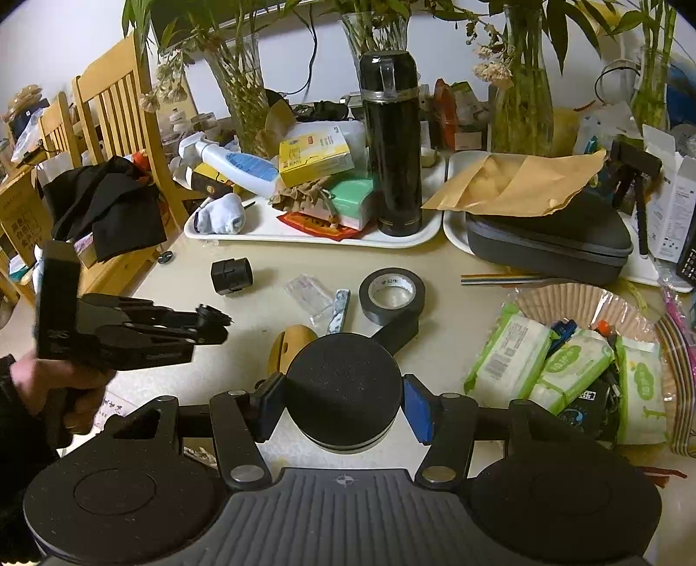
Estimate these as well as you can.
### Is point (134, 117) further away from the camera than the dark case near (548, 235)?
yes

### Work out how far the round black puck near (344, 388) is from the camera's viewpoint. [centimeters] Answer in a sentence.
Looking through the camera, the round black puck near (344, 388) is about 12.7cm away.

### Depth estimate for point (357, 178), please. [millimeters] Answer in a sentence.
Point (357, 178) lies at roughly 424mm from the camera.

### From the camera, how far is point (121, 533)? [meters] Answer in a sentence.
Seen from the camera, point (121, 533) lies at a depth of 0.033m.

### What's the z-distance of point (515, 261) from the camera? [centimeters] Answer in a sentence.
From the lens, point (515, 261) is about 31.6cm away.

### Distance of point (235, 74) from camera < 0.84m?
yes

